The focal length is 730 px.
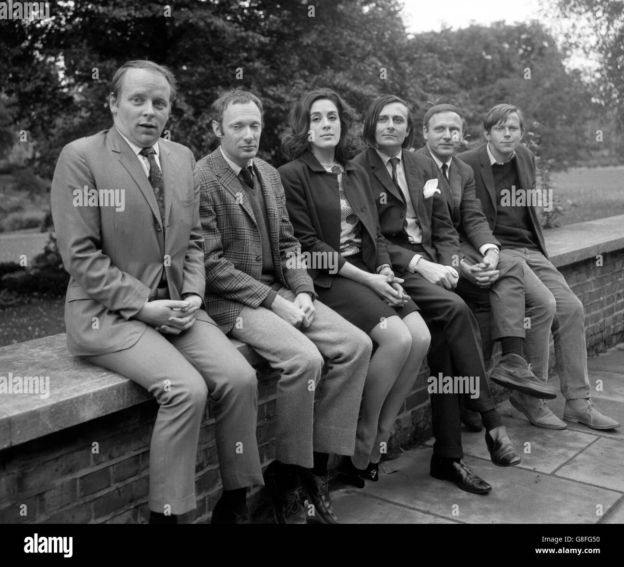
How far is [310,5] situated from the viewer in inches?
448

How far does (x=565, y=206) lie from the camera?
14.1m

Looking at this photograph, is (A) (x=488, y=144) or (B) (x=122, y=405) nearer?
(B) (x=122, y=405)

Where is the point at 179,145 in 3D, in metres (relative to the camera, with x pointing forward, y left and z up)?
(3.56, 0.64, 0.67)

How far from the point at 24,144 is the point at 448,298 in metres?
11.9

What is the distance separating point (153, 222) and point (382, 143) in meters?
1.92

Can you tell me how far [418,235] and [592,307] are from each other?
9.19 feet

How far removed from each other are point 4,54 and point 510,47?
108 feet

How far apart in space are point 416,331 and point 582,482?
47.6 inches

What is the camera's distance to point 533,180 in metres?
5.48

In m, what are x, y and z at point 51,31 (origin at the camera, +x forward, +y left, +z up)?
(10.99, 3.91, 3.79)

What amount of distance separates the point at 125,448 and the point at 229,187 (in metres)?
1.44

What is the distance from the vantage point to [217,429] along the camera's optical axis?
10.2ft

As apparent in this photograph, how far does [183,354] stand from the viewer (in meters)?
3.16

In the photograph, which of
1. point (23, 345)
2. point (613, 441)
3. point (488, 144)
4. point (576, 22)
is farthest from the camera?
point (576, 22)

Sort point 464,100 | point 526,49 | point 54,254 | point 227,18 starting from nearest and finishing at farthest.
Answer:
point 227,18 < point 54,254 < point 464,100 < point 526,49

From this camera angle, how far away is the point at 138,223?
314 centimetres

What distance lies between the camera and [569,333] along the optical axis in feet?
16.8

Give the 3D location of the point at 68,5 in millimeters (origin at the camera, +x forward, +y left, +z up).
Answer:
(10852, 3604, 4123)

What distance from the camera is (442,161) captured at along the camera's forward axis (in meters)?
5.08

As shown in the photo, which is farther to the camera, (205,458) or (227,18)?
(227,18)

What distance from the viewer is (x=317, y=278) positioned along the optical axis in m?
4.09

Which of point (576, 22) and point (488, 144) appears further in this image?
point (576, 22)
